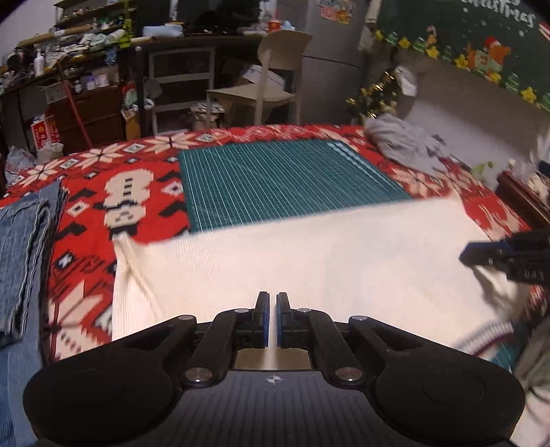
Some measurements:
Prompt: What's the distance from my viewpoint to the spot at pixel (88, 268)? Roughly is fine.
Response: About 0.18 m

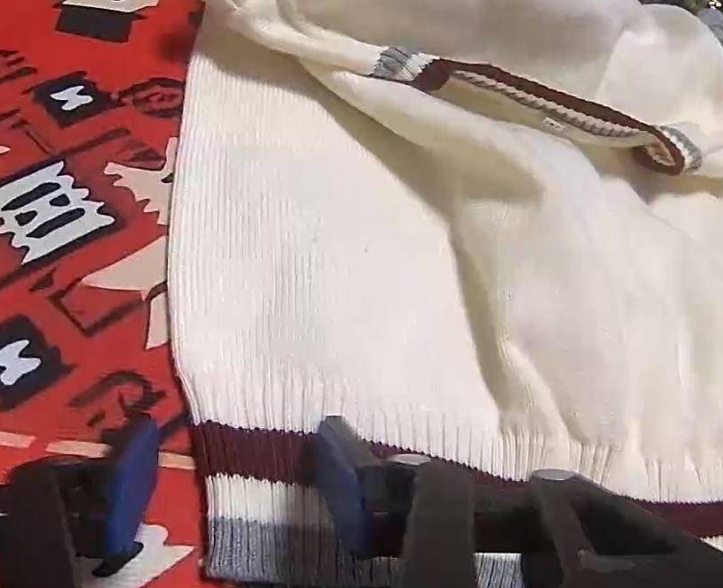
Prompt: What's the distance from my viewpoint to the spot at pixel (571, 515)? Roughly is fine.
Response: About 0.09 m

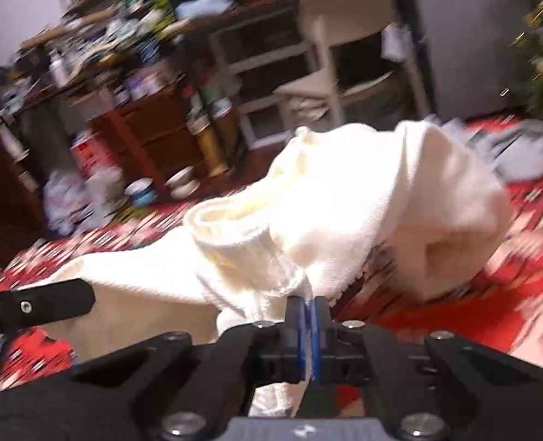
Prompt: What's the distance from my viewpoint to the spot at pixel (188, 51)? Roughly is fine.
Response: About 1.51 m

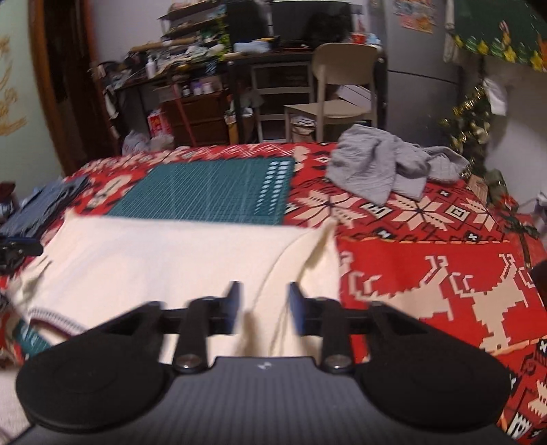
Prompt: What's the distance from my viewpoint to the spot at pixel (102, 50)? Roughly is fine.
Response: About 1.71 m

